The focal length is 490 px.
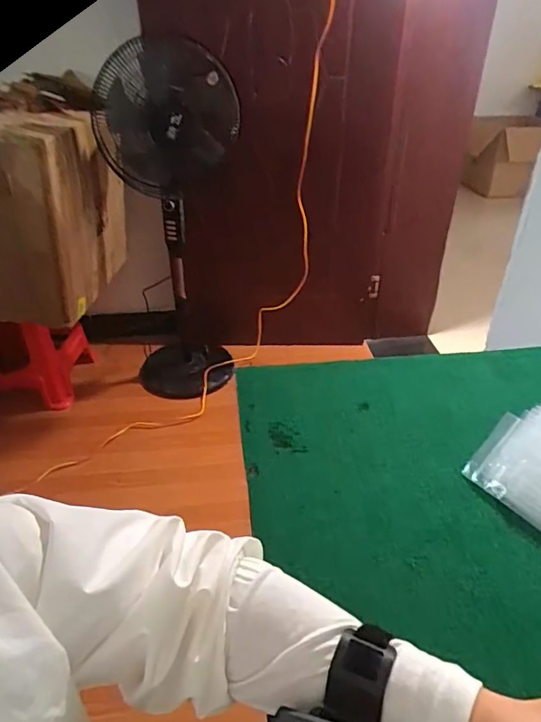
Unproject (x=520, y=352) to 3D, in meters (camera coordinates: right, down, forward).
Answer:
(0.358, -0.011, 0.700)

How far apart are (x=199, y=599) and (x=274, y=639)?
56mm

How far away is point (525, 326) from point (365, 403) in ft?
2.49

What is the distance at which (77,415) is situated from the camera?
5.574 ft

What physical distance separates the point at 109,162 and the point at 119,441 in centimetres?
85.7

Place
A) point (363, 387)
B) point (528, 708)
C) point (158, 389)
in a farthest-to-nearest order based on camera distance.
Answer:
1. point (158, 389)
2. point (363, 387)
3. point (528, 708)

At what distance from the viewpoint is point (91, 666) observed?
0.30 m

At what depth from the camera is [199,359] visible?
185.9 centimetres

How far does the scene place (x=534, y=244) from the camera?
104.7cm

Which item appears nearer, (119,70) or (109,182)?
(119,70)

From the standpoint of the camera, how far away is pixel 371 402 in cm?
60.4

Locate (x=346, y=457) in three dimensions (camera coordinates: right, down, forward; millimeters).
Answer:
(84, 107, 539)

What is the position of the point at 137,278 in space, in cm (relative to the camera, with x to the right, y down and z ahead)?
(-48.1, -29.8, 177.5)

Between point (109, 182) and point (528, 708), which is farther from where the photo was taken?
point (109, 182)

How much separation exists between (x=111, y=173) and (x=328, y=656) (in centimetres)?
136.1

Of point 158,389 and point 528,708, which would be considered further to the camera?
point 158,389

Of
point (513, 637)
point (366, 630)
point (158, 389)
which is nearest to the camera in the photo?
point (366, 630)

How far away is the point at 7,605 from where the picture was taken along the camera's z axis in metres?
0.24

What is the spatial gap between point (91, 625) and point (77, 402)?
1582mm

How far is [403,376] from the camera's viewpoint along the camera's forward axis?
64.2cm

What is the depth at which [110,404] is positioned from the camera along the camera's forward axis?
1747 mm

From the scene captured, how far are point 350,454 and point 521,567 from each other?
7.48 inches

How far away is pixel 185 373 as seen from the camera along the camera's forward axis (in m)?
1.84
